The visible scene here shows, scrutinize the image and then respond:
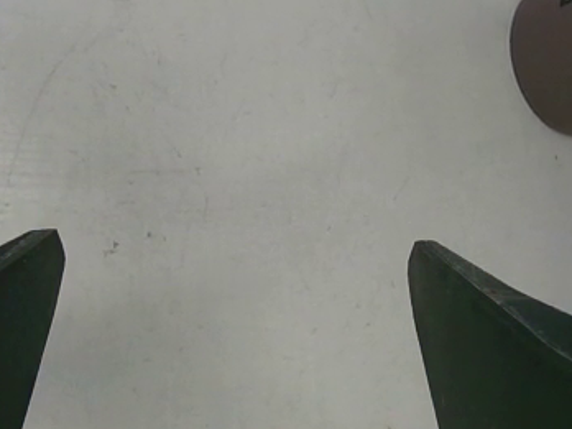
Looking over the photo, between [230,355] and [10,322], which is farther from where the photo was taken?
[230,355]

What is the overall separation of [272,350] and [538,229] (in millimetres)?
297

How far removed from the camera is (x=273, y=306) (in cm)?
47.1

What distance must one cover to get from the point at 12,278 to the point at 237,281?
34.1 cm

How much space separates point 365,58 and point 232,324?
0.792ft

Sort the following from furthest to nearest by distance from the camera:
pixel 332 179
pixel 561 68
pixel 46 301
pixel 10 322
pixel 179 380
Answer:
1. pixel 561 68
2. pixel 332 179
3. pixel 179 380
4. pixel 46 301
5. pixel 10 322

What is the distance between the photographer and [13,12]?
0.393 metres

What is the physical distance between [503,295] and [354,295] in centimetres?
40.0

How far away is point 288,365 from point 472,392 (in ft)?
1.220

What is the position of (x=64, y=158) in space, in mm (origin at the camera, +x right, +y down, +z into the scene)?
(-141, -36, 404)

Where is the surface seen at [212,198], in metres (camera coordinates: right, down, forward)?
(-0.052, -0.012, 0.453)

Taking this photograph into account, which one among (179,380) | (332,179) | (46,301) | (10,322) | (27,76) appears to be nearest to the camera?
(10,322)

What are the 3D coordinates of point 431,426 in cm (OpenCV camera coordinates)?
(11.6, 17.0, 53.5)

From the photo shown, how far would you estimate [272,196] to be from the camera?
0.477m

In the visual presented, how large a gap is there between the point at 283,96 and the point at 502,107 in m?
0.232

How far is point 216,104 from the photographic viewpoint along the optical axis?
45.9cm

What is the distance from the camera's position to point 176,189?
440 millimetres

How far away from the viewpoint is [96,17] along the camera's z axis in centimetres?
41.9

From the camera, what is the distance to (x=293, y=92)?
19.38 inches

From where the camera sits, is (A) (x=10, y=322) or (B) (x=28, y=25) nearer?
(A) (x=10, y=322)

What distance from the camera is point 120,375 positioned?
41.3cm

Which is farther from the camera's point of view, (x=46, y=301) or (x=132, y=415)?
(x=132, y=415)

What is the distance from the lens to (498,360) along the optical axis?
0.099 m
